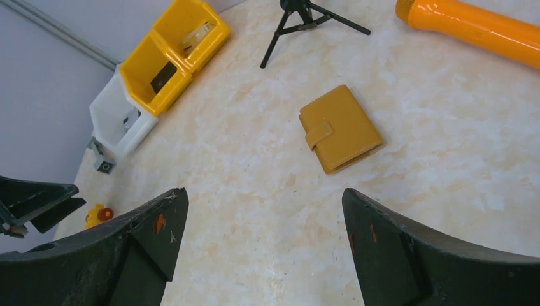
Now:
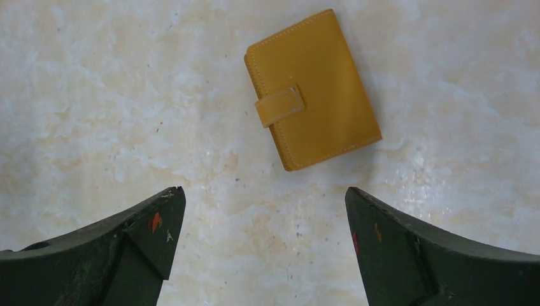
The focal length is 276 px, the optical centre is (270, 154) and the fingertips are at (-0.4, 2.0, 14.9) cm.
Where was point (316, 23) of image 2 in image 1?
[336, 91]
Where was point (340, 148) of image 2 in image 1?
[356, 150]
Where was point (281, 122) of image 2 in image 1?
[320, 143]
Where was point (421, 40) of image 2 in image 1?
[399, 90]
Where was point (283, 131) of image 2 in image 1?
[322, 148]
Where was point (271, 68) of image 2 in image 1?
[313, 116]
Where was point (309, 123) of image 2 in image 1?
[337, 140]
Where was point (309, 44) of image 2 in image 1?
[334, 101]
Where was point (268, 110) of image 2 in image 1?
[312, 137]
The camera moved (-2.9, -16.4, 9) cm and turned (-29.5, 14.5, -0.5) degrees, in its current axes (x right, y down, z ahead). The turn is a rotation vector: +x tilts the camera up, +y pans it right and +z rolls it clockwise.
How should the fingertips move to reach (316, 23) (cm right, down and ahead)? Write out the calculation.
Same point in image 1: (336, 91)
Lens distortion: small
Without the rotation = (336, 91) rotated by (29.5, -14.5, 0.5) degrees = (274, -92)
Parallax in y = -92 - 23 = -115 px
Pixels from centre = -92 - 154 = -246 px
Depth = (focal length * move down - pixels from centre * move ahead) / parallax = (276 * (-16.4) - (-246) * 9) / (-115) = (-4526.4 - (-2214)) / (-115) = -2312.4 / (-115) = 20.1 cm
Right of the camera = (x - centre x) * depth / focal length = (316 - 270) * 20.1 / 276 = 3.4 cm
Down from the camera = (y - centre y) * depth / focal length = (23 - 154) * 20.1 / 276 = -9.5 cm
From the fingertips = (right, down, depth) - fingertips = (3.4, -9.5, 20.1) - (-0.4, 2.0, 14.9) = (3.8, -11.5, 5.2) cm
Between the fingers? no
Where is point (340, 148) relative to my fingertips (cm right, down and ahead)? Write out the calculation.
Same point in image 1: (356, 150)
Lens distortion: small
Without the rotation = (356, 150) rotated by (29.5, -14.5, 0.5) degrees = (290, -3)
Parallax in y = -3 - 148 = -151 px
Pixels from centre = -3 - 154 = -157 px
Depth = (focal length * move down - pixels from centre * move ahead) / parallax = (276 * (-16.4) - (-157) * 9) / (-151) = (-4526.4 - (-1413)) / (-151) = -3113.4 / (-151) = 20.6 cm
Right of the camera = (x - centre x) * depth / focal length = (340 - 270) * 20.6 / 276 = 5.2 cm
Down from the camera = (y - centre y) * depth / focal length = (148 - 154) * 20.6 / 276 = -0.4 cm
From the fingertips = (right, down, depth) - fingertips = (5.2, -0.4, 20.6) - (-0.4, 2.0, 14.9) = (5.6, -2.4, 5.7) cm
Between the fingers? no
